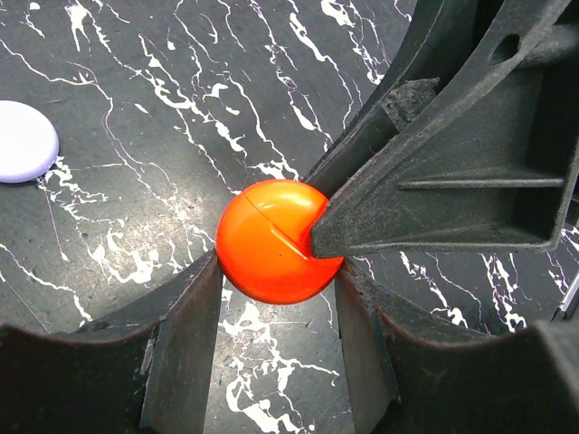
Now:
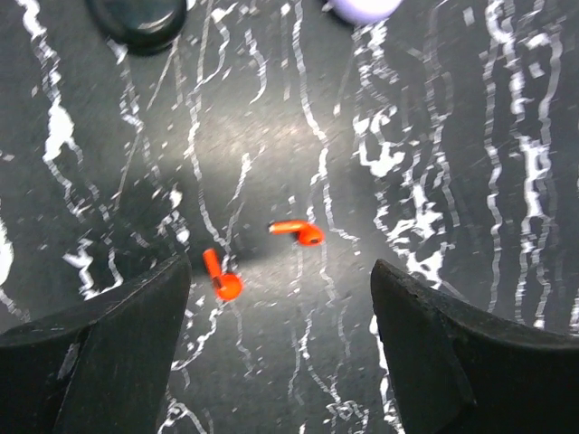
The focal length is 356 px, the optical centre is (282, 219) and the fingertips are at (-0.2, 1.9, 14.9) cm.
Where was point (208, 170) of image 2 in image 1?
out of view
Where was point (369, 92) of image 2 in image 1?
[88, 222]
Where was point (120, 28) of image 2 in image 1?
out of view
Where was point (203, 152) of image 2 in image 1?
out of view
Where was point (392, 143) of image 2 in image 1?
[139, 248]
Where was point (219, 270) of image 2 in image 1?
out of view
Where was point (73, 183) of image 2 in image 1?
out of view
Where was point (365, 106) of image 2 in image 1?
[91, 235]
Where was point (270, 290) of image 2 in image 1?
out of view
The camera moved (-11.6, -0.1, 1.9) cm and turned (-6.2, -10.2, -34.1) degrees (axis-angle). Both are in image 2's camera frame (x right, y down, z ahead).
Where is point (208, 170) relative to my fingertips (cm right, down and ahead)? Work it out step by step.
Same point in image 1: out of view, so can't triangulate
Depth ≈ 20.8 cm
Right of the camera = (x − centre x) × depth ÷ focal length = (208 − 282) × 20.8 ÷ 356 = -4.3 cm
Down from the camera = (y − centre y) × depth ÷ focal length = (170 − 219) × 20.8 ÷ 356 = -2.9 cm
Offset = (right, down, depth) − fingertips = (-4.3, -2.9, 20.8) − (-0.2, 1.9, 14.9) = (-4.1, -4.8, 5.9) cm
Would the fingertips close on that exact spot? no
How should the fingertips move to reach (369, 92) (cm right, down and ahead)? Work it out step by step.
Same point in image 1: (88, 222)
Lens distortion: small
Without the rotation = (88, 222) rotated by (6.2, 10.2, 34.1) degrees = (197, 100)
Disparity in x = 197 − 369 = -172 px
Pixels from centre = 197 − 282 = -85 px
Depth = (focal length × move right − pixels from centre × move ahead) ÷ disparity = (356 × (-11.6) − (-85) × 1.9) ÷ (-172) = (-4129.6 − (-161.5)) ÷ (-172) = -3968.1 ÷ (-172) = 23.1 cm
Right of the camera = (x − centre x) × depth ÷ focal length = (369 − 282) × 23.1 ÷ 356 = 5.6 cm
Down from the camera = (y − centre y) × depth ÷ focal length = (92 − 219) × 23.1 ÷ 356 = -8.2 cm
Offset = (right, down, depth) − fingertips = (5.6, -8.2, 23.1) − (-0.2, 1.9, 14.9) = (5.8, -10.1, 8.2) cm
Would the fingertips close on that exact spot? no
